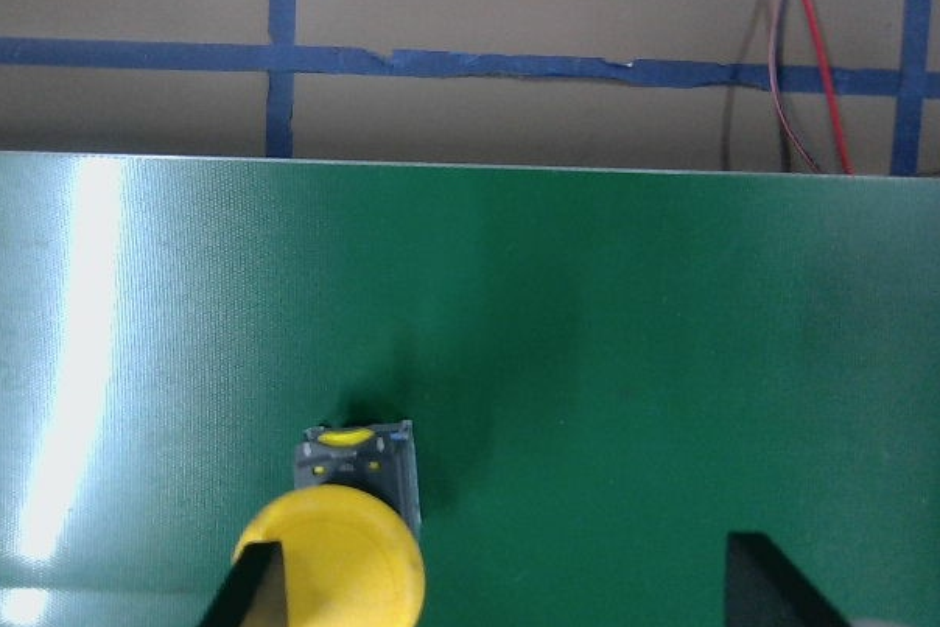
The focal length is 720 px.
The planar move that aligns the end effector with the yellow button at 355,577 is 3.3 cm left and 0.9 cm down.
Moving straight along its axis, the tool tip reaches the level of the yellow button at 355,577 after 0.6 cm.
